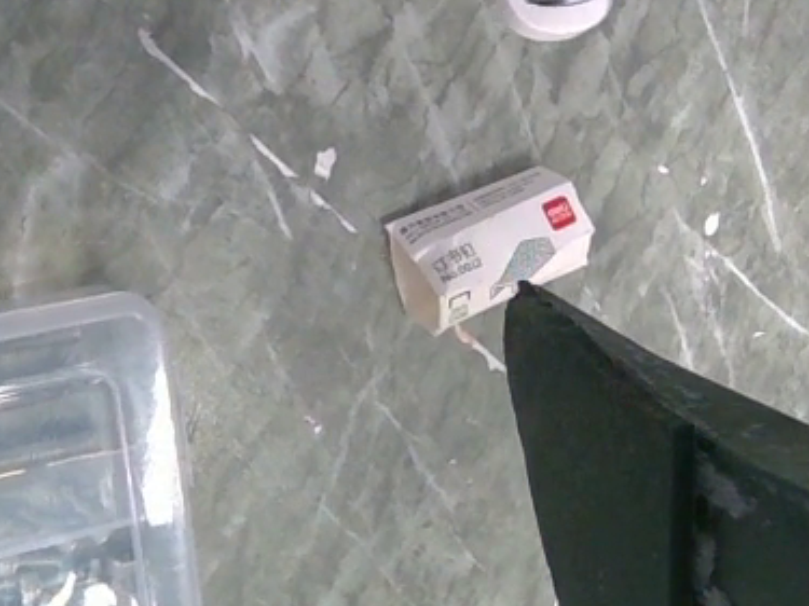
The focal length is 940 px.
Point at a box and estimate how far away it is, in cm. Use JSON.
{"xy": [505, 236], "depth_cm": 25.9}
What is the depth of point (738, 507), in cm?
7.4
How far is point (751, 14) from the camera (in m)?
0.31
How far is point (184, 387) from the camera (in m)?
0.25
